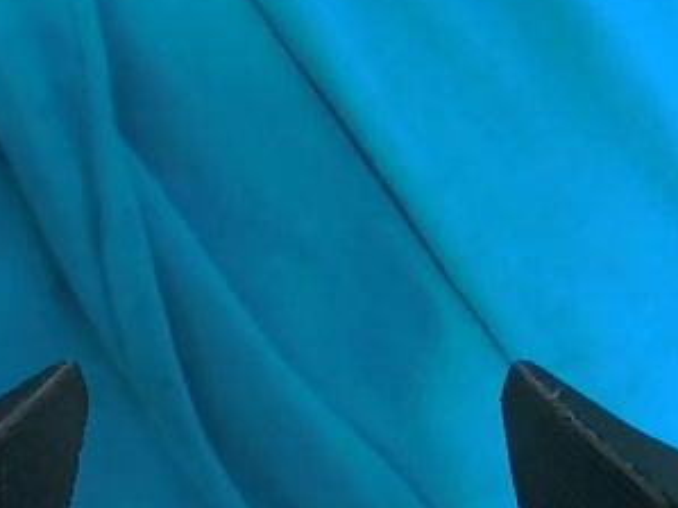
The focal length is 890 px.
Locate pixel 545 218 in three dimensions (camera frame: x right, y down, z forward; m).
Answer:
(0.040, -0.007, 0.177)

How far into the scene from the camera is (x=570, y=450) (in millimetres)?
116

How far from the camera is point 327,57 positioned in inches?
6.34

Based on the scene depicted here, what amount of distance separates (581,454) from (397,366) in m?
0.064

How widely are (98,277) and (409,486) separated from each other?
7.3 cm

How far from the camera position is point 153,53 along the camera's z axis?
0.156m

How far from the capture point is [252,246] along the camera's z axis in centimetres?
16.4

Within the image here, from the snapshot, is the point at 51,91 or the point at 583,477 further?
the point at 51,91

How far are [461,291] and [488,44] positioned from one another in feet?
0.155

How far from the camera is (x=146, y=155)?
160 millimetres

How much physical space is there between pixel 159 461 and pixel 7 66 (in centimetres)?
7.7

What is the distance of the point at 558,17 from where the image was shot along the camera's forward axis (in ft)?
0.566

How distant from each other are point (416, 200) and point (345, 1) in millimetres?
39

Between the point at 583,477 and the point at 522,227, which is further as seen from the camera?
the point at 522,227

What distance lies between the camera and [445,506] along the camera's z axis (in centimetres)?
18.0

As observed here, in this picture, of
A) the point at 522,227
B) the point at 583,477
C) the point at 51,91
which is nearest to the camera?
the point at 583,477

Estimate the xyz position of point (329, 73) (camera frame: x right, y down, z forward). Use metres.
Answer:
(-0.002, -0.033, 0.162)

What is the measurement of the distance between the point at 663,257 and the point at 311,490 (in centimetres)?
8.5

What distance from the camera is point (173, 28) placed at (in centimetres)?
15.6

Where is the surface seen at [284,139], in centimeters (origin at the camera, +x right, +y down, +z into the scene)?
(-1.0, -2.1, 16.2)

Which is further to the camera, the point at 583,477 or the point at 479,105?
the point at 479,105

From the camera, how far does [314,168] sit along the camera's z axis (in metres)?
0.163

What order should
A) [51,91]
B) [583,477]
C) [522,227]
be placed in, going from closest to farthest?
[583,477], [51,91], [522,227]
